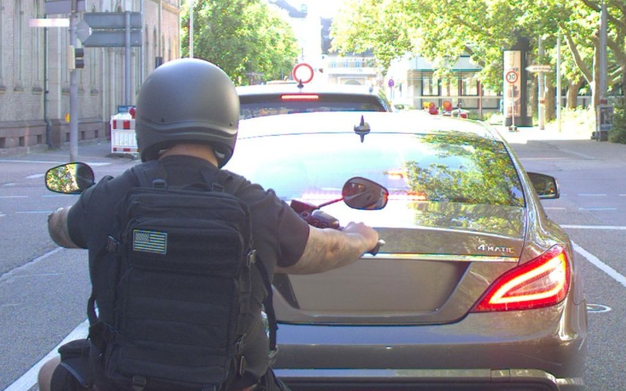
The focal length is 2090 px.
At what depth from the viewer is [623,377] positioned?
11406 mm

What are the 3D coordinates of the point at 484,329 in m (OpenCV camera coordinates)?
(0.65, 0.50, 7.93)

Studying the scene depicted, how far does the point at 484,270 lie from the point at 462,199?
460 millimetres

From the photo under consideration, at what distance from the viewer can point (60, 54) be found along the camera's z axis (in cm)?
6012

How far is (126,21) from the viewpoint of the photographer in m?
64.8

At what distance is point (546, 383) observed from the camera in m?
8.02

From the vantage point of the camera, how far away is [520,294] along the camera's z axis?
7.98 meters

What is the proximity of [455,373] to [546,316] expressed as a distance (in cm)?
46

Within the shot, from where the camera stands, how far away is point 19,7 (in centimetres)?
5394

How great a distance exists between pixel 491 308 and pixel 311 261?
2.85 metres

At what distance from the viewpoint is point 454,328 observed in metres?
7.89

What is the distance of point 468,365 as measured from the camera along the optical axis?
787cm

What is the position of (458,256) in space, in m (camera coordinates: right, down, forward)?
(0.56, 0.23, 8.03)

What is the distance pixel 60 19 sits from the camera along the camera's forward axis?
171ft

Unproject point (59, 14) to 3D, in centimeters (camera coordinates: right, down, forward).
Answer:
(-726, -515, 6009)

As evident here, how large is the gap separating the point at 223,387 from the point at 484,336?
3156mm

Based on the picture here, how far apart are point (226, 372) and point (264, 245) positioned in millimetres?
337
